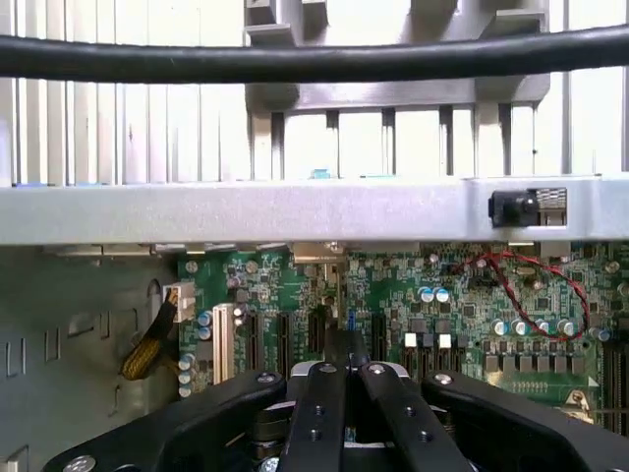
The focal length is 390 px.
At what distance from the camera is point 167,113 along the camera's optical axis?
28.5 centimetres

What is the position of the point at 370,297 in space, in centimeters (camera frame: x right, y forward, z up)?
(3.7, 25.3, -3.7)

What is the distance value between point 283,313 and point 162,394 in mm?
98

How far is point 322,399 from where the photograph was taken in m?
0.094

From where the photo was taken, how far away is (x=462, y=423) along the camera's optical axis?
0.100m

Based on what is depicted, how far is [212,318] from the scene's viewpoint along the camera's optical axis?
0.250 metres

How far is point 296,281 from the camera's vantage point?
258mm

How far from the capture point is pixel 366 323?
253 mm

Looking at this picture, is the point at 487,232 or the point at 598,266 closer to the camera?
the point at 487,232

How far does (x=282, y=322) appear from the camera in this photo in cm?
25.2

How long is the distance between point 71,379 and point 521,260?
0.256 m

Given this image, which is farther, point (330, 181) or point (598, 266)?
point (598, 266)

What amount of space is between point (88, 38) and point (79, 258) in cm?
20.7

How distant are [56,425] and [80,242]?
108mm

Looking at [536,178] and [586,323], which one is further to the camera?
[586,323]

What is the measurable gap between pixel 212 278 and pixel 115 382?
0.084m

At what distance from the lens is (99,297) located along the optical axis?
19.6 cm

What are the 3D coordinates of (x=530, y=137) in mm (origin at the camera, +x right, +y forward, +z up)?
(149, 264, 71)

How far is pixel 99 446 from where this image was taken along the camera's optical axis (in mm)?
76

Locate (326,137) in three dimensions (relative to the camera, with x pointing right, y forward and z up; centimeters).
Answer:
(0.9, 27.5, 7.3)

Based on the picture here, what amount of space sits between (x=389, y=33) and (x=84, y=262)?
9.32 inches
